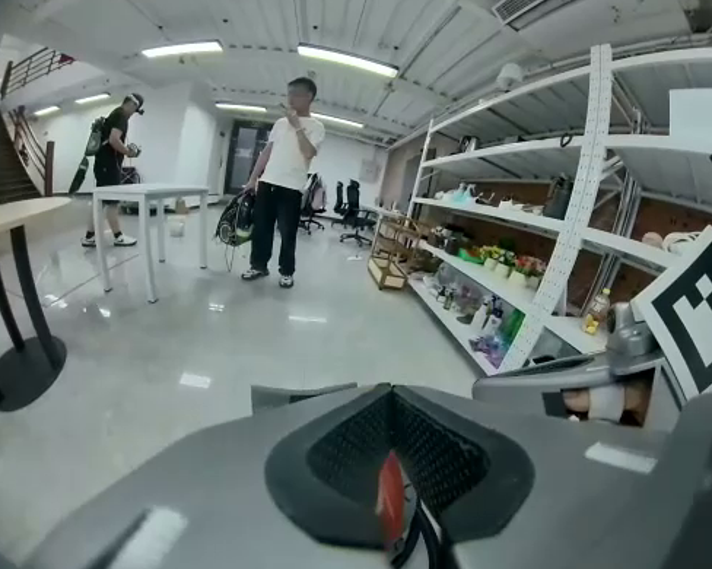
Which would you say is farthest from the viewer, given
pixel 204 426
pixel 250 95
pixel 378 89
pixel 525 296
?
pixel 250 95

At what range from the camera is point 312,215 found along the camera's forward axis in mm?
4342

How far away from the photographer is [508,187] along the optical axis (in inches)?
65.69

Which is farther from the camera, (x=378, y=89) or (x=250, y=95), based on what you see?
(x=250, y=95)

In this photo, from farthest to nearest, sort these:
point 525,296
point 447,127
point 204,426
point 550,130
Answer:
point 447,127, point 550,130, point 525,296, point 204,426

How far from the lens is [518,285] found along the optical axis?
1167 millimetres

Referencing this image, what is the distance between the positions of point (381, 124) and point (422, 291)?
4521 millimetres

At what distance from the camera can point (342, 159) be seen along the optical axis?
216.46 inches

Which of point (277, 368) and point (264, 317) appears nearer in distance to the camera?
point (277, 368)

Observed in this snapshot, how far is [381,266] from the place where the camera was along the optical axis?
2668 mm

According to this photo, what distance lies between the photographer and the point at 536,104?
0.922 meters

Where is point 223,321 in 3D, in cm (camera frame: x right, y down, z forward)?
(-85.7, 24.1, 133.9)

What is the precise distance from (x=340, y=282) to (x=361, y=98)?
390.2 cm

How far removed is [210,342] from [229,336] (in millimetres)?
116

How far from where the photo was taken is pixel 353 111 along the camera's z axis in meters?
4.261

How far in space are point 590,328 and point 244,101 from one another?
6.590m

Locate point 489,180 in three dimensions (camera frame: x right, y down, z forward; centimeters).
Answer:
(138.1, -111.1, 191.3)

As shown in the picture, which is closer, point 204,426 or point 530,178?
point 204,426

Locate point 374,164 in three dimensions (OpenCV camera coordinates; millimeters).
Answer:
(438, -3331, 5591)

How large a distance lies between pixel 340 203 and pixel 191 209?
3755 millimetres

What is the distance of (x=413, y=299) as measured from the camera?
221.3 cm

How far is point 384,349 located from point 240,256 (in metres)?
2.028

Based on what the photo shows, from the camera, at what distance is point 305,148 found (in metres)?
1.531
